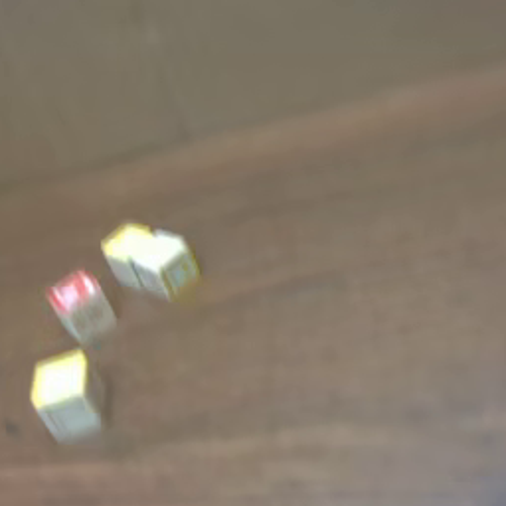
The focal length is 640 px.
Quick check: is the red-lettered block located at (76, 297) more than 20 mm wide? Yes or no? yes
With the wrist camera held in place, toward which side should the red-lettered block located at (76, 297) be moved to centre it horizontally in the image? right
